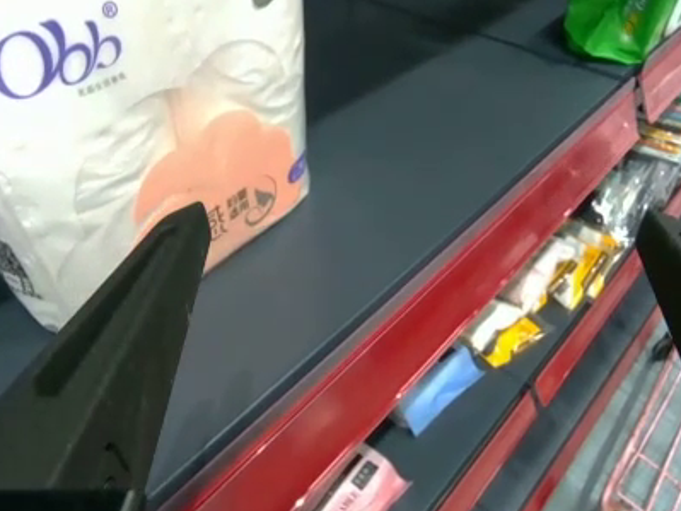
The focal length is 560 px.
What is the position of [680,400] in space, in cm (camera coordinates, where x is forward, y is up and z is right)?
(116.6, -31.4, 73.2)

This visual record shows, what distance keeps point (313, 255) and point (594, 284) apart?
64.1cm

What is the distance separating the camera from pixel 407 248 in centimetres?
31.2

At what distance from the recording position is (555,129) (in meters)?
0.383

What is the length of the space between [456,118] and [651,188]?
2.315 ft

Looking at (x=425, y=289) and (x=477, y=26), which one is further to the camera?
(x=477, y=26)

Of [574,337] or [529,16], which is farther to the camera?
[574,337]

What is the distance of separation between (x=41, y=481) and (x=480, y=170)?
0.324 m

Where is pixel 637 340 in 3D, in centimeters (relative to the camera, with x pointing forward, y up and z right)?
(119.4, -18.7, 65.1)

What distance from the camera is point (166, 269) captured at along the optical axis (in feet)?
0.352

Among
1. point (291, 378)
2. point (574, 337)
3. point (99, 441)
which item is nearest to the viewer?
point (99, 441)

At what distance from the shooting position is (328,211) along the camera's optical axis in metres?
0.337

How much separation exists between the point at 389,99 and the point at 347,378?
0.777 feet

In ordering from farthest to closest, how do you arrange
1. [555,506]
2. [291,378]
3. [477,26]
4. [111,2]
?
[555,506]
[477,26]
[291,378]
[111,2]

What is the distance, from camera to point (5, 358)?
0.275 meters

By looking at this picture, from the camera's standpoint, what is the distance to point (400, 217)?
0.329m

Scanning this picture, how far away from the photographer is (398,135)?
38.9cm

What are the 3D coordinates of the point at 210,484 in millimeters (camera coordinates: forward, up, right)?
(232, -92, -52)

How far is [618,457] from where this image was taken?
1.132m

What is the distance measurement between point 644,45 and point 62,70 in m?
0.416

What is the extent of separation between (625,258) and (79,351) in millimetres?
897

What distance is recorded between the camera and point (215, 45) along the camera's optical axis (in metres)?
0.224

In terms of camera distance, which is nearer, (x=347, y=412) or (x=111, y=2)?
(x=111, y=2)
